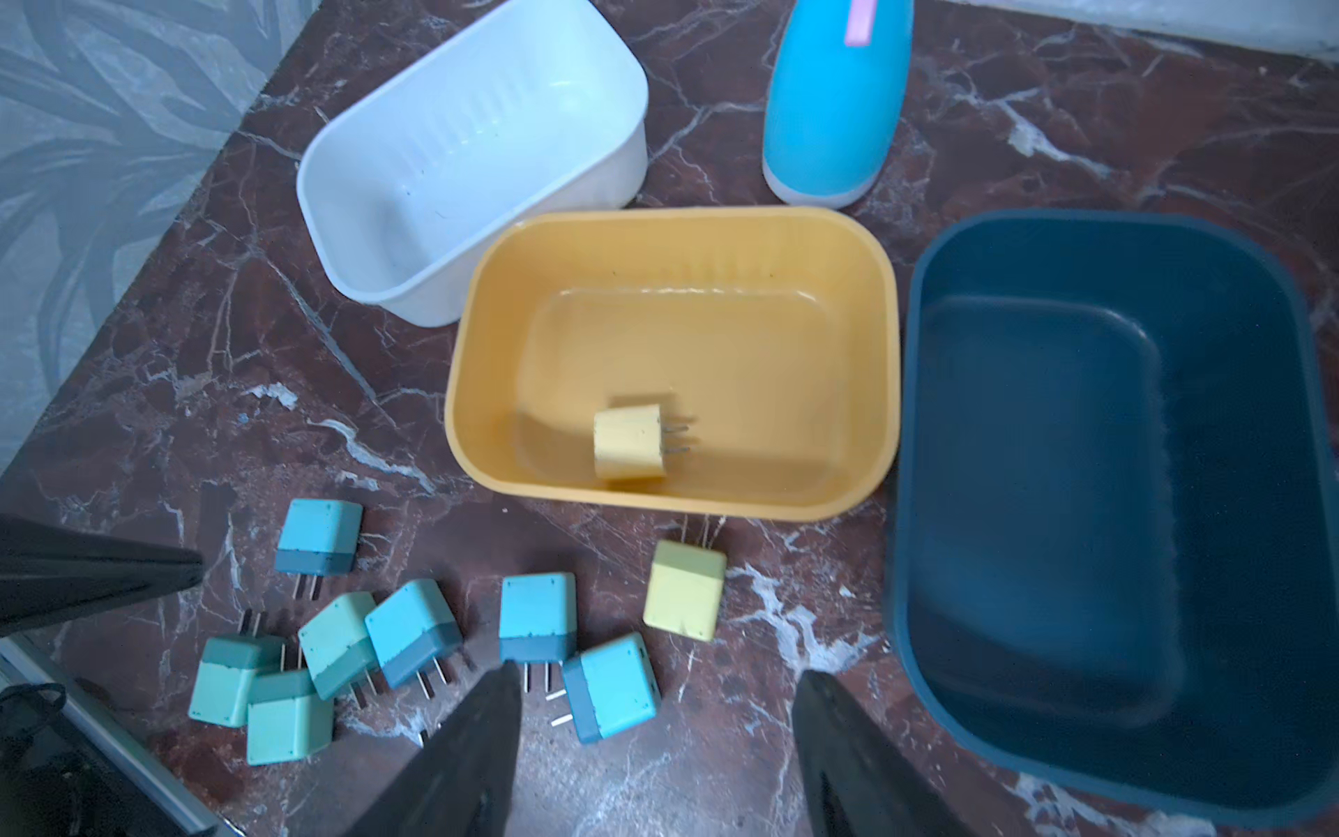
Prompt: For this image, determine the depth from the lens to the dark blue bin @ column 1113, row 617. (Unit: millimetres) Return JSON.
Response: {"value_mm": 244}

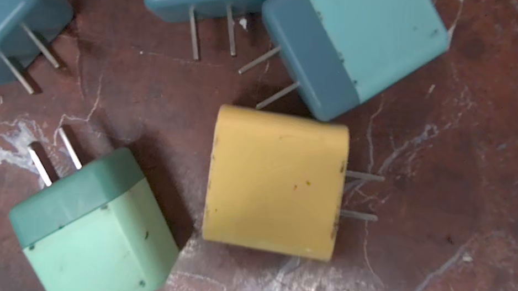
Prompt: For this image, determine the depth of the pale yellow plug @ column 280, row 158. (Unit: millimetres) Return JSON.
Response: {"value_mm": 117}

